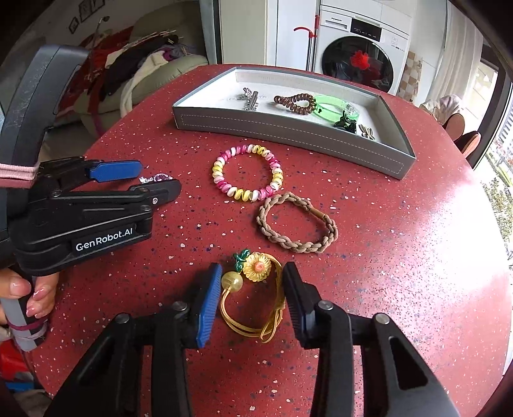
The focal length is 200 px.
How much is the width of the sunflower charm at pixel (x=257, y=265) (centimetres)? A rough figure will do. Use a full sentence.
The sunflower charm at pixel (x=257, y=265) is roughly 2 cm across.

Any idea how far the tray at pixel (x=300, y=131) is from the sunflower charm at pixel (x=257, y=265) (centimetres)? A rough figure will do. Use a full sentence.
The distance separating the tray at pixel (x=300, y=131) and the sunflower charm at pixel (x=257, y=265) is roughly 14 cm.

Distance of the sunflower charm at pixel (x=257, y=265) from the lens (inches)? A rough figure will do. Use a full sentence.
In camera coordinates, the sunflower charm at pixel (x=257, y=265) has a depth of 5 in.

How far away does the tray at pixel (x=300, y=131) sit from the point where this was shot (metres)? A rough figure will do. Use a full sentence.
Relative to the camera, the tray at pixel (x=300, y=131) sits at a depth of 0.18 m.

